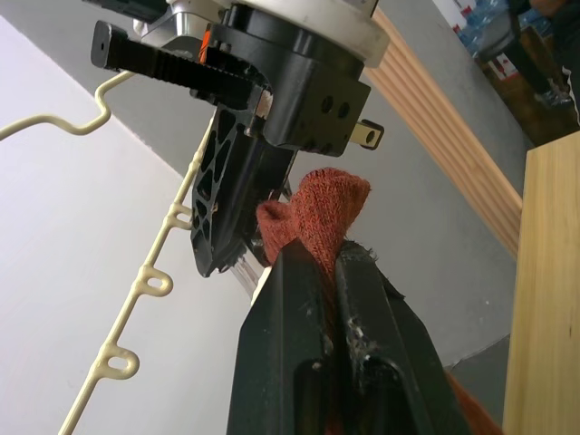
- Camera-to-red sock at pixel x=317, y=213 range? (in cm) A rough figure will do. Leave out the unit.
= 9
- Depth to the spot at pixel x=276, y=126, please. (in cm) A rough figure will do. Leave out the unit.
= 11
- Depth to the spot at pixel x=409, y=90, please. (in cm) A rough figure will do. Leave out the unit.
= 35
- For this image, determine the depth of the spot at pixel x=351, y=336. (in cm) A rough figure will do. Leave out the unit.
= 6
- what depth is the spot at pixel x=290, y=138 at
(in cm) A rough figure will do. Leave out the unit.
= 11
